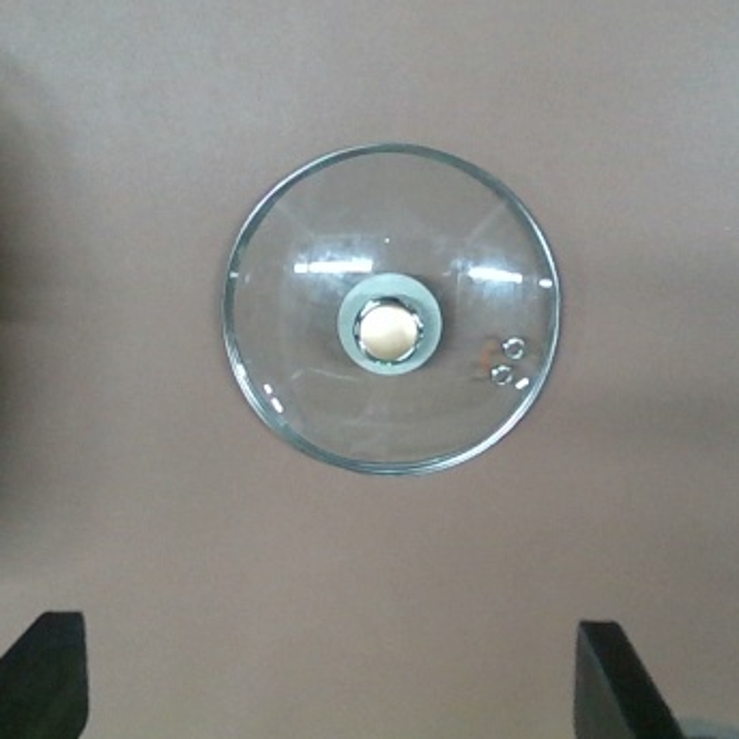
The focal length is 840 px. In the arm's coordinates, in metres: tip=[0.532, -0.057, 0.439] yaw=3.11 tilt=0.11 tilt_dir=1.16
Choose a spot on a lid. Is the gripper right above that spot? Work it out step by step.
Lid: at (394, 282)
Where the gripper would land: (392, 335)
Error right in the image ≈ 0.001 m
Error up in the image ≈ 0.032 m
Image right, in the arm's axes = (cos(yaw), sin(yaw)) = (cos(3.11), sin(3.11)) = (-1.000, 0.032)
Image up, in the arm's axes = (-sin(yaw), cos(yaw)) = (-0.032, -1.000)
Move = error right · image right + error up · image up = 0.001 · (-1.000, 0.032) + 0.032 · (-0.032, -1.000) = (-0.002, -0.032) m
New position = tip + move = (0.532, -0.057) + (-0.002, -0.032) = (0.530, -0.089) m
Length of the move = √((-0.002)² + (-0.032)²) = 0.032 m
Lined up (within 0.02 m)? 0.032 ≥ 0.02, so no
